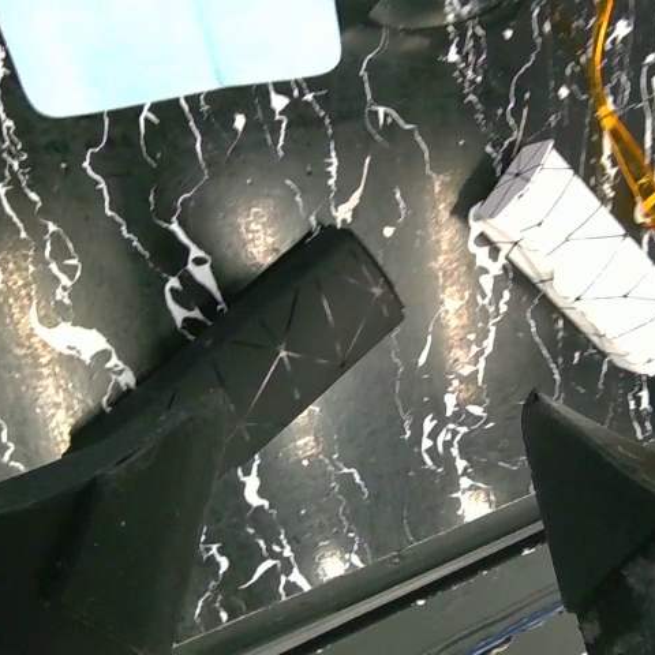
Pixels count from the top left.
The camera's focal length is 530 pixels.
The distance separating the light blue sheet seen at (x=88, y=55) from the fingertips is seven inches.
